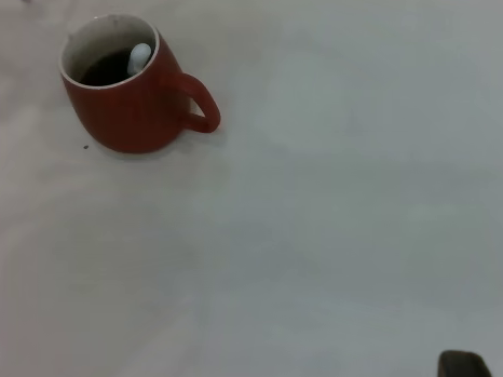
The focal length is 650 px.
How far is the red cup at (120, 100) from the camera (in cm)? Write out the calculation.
Physical size: about 9.8 cm
Edges: (86, 128), (174, 57)
Size in pixels = sqrt((174 - 86)^2 + (128 - 57)^2) = 113 px
Distance from the camera = focal length * physical size / size in pixels = 650 * 9.8 / 113 = 56.4 cm
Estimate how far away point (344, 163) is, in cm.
56.6
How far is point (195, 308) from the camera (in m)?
0.508
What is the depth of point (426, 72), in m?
0.610
